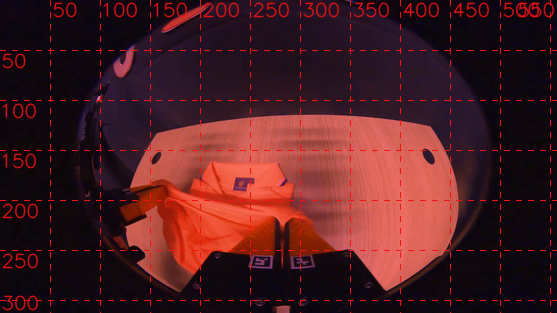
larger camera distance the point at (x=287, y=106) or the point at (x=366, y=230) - The point at (x=287, y=106)
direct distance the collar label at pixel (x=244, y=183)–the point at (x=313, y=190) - 13 centimetres
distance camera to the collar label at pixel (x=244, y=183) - 26 centimetres
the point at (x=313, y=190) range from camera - 25 centimetres
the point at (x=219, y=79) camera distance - 23 centimetres
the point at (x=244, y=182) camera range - 26 centimetres
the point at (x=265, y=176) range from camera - 26 centimetres
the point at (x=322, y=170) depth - 27 centimetres
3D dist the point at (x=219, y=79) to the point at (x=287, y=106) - 17 centimetres
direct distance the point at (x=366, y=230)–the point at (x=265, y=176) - 23 centimetres
